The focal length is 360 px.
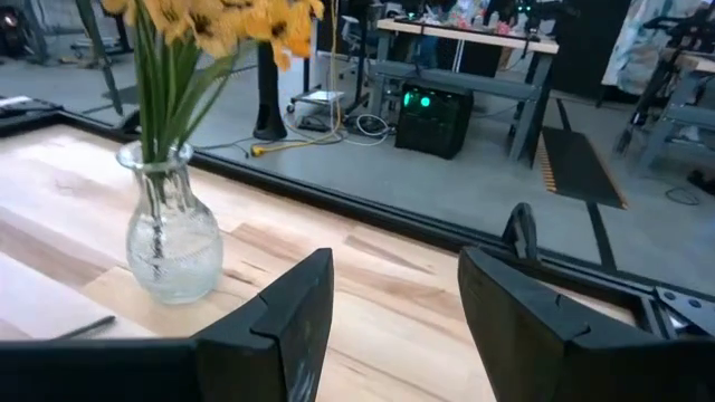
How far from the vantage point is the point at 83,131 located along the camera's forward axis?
0.60 m

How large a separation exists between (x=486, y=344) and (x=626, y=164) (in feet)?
12.46

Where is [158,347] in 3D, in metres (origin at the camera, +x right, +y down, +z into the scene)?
(-0.019, 0.014, 0.034)

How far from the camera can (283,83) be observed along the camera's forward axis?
3.85m

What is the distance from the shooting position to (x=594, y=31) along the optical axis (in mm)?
4517

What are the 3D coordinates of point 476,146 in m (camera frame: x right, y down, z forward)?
(1.001, -0.500, 3.143)

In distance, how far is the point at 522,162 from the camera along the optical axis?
2939 millimetres

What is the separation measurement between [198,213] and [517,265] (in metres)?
0.33

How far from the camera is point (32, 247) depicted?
1.181ft

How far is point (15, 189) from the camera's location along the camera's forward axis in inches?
17.35

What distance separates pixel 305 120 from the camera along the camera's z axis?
11.022 ft

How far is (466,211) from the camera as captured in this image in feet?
7.28

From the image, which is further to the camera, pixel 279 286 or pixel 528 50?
pixel 528 50

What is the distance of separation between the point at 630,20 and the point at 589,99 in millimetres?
1028

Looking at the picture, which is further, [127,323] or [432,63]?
[432,63]

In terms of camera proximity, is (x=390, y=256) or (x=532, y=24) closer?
(x=390, y=256)

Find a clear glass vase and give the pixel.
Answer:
(169, 241)

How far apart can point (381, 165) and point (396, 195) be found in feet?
1.42
